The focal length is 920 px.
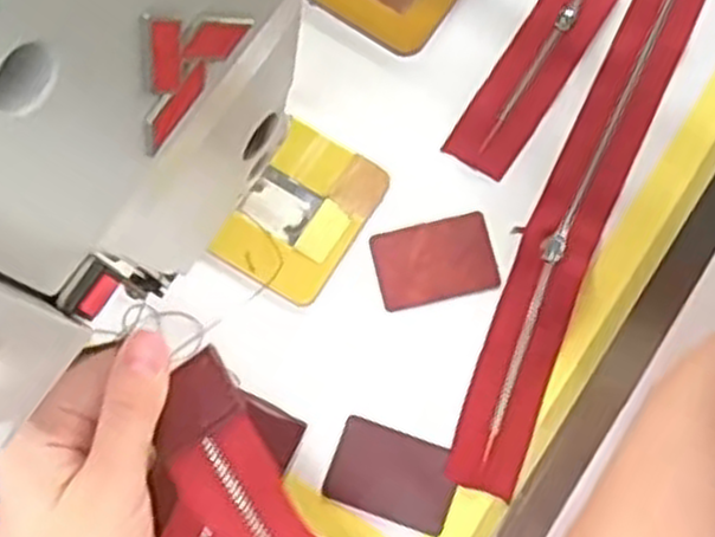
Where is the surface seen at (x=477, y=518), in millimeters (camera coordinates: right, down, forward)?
(50, 103, 379)

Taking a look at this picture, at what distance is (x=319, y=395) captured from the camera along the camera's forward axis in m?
0.388

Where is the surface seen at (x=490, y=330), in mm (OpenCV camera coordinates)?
(57, 27, 393)

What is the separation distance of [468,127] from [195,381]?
0.178 meters

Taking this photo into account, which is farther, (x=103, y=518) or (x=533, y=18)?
(x=533, y=18)

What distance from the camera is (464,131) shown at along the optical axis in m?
0.413

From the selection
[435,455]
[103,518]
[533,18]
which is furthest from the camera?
[533,18]

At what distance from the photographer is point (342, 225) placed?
1.302 feet

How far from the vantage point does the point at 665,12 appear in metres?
0.417

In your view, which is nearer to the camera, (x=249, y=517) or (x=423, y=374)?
(x=249, y=517)

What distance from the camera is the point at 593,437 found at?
39.5 cm

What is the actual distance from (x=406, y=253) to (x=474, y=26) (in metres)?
0.113

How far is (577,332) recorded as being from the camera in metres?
0.394

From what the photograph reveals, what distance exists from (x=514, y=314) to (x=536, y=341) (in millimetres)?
15

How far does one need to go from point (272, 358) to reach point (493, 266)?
103 mm

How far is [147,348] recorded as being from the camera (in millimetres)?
308

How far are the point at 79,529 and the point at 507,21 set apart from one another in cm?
28.3

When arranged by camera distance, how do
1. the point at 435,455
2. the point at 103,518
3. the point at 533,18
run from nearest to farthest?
the point at 103,518, the point at 435,455, the point at 533,18

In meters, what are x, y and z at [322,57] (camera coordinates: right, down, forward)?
(-0.016, -0.098, 0.422)

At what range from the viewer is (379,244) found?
0.401m

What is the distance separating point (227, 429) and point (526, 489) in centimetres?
14.1

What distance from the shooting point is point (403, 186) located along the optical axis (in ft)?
1.334

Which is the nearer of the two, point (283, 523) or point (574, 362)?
point (283, 523)
